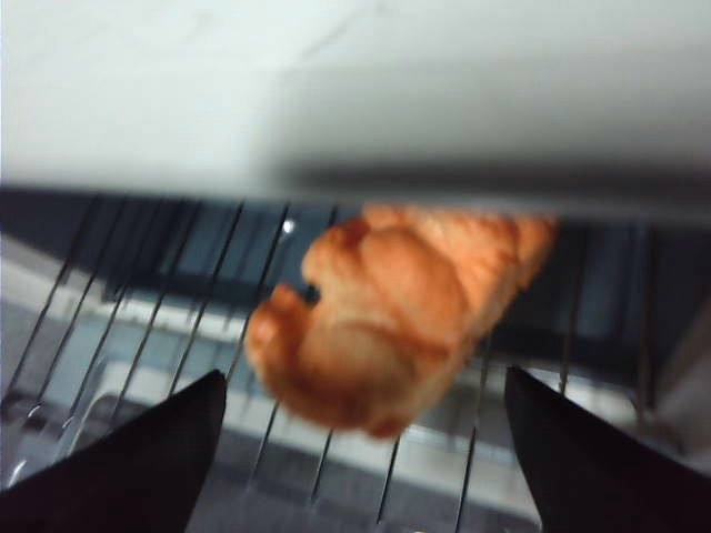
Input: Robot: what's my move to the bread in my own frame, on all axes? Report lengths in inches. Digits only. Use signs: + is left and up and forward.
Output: (-0.2, 0.6, 0.2)
